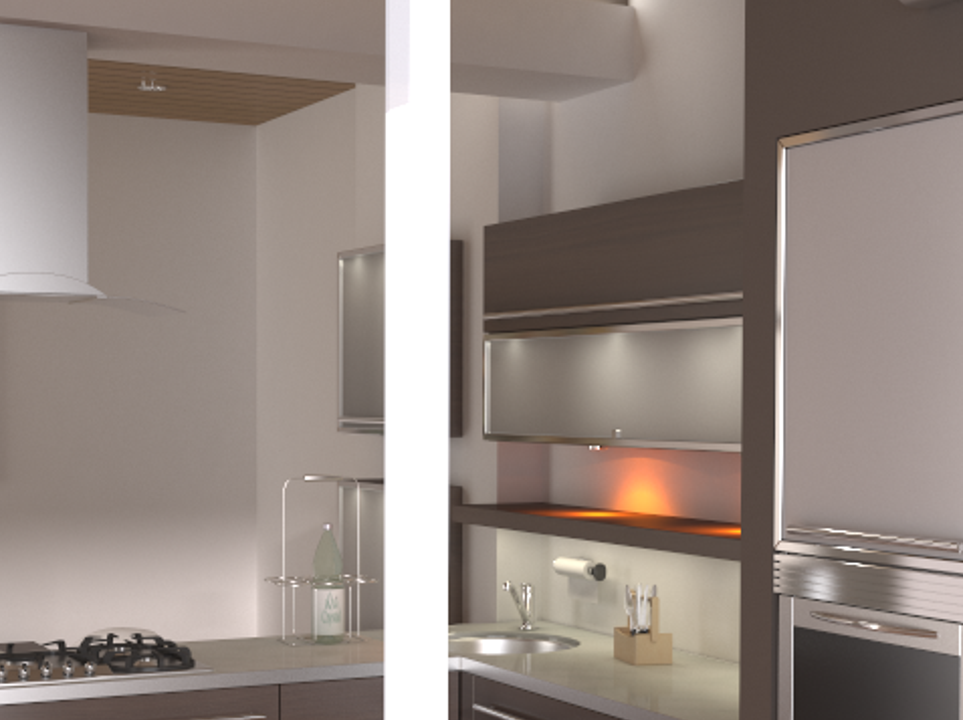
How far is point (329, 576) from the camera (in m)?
4.78
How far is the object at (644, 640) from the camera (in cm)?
452.2
